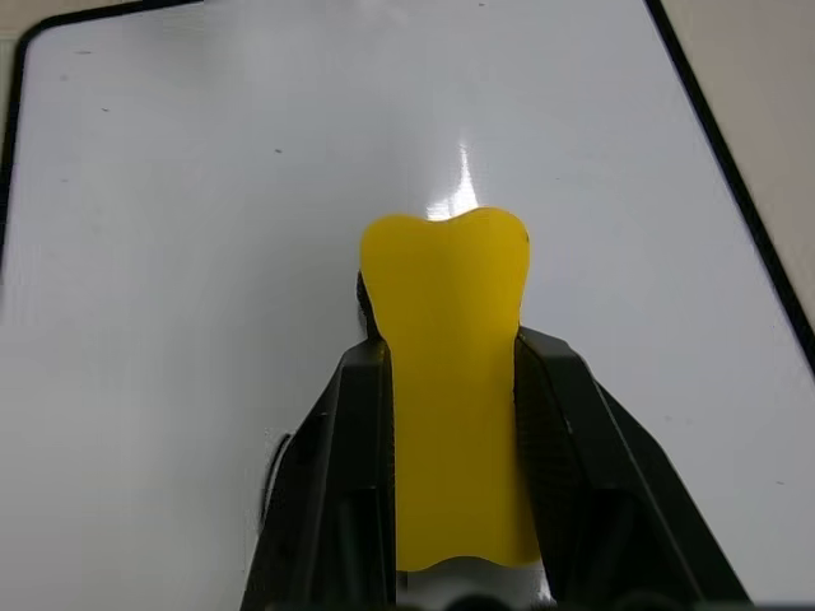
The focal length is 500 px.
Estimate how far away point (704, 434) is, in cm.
10.7
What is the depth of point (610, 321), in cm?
11.6
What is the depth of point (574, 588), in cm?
6.9
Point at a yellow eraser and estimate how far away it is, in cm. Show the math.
Location: (448, 383)
Edges: (443, 220), (459, 557)
Apparent size = √((459 - 443)² + (557 - 220)²) = 337 px
True size ≈ 6.1 cm
Distance = focal length · true size / apparent size = 500 · 6.1 / 337 = 9.1 cm
